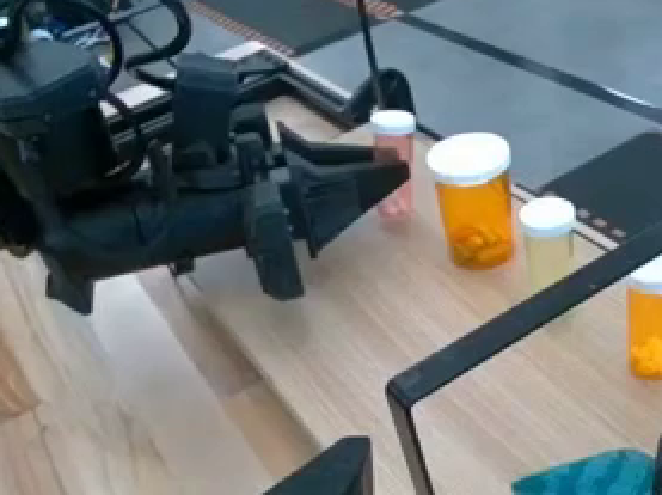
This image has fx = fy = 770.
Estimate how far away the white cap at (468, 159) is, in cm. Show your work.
Physical span ~ 4.3 cm
Opposite edges: (429, 166), (509, 152)
Apparent span = sqrt((509 - 429)**2 + (166 - 152)**2) = 81 px
Distance from the camera = focal length * physical span / apparent span = 770 * 4.3 / 81 = 40.9 cm
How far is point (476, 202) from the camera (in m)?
0.42
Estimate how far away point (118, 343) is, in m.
0.53
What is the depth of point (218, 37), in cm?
339.0
